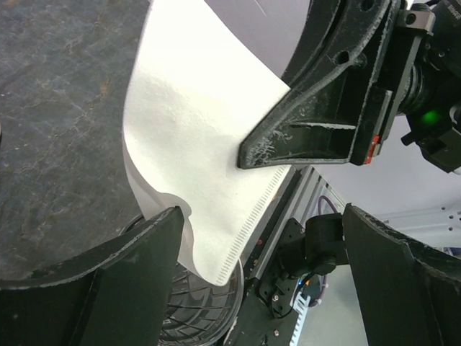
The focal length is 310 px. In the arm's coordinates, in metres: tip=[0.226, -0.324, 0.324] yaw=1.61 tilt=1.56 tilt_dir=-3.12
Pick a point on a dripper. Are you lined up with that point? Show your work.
Dripper: at (202, 311)
Where the gripper would land if it went straight down: (219, 240)
Gap right in the image ≈ 0.048 m (as if seen from straight overhead; perspective puts the point's pixel left of the landing spot)
Gap up in the image ≈ -0.009 m
Image right, in the arm's axes = (cos(yaw), sin(yaw)) = (cos(1.61), sin(1.61)) = (-0.039, 0.999)
Image up, in the arm's axes = (-sin(yaw), cos(yaw)) = (-0.999, -0.039)
Move = gap right × image right + gap up × image up = 0.048 × (-0.039, 0.999) + (-0.009) × (-0.999, -0.039) = (0.007, 0.048) m
New position = tip + move = (0.226, -0.324) + (0.007, 0.048) = (0.233, -0.276) m
Length of the move = √(0.007² + 0.048²) = 0.049 m
Lined up (within 0.02 m)? 0.049 ≥ 0.02, so no
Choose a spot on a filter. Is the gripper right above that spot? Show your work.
Filter: at (194, 144)
Where the gripper would land if it went straight down: (219, 240)
Gap right in the image ≈ -0.036 m
Gap up in the image ≈ 0.030 m
Image right, in the arm's axes = (cos(yaw), sin(yaw)) = (cos(1.61), sin(1.61)) = (-0.039, 0.999)
Image up, in the arm's axes = (-sin(yaw), cos(yaw)) = (-0.999, -0.039)
Move = gap right × image right + gap up × image up = -0.036 × (-0.039, 0.999) + 0.030 × (-0.999, -0.039) = (-0.029, -0.037) m
New position = tip + move = (0.226, -0.324) + (-0.029, -0.037) = (0.197, -0.361) m
Length of the move = √((-0.029)² + (-0.037)²) = 0.047 m
Lined up (within 0.02 m)? 0.047 ≥ 0.02, so no
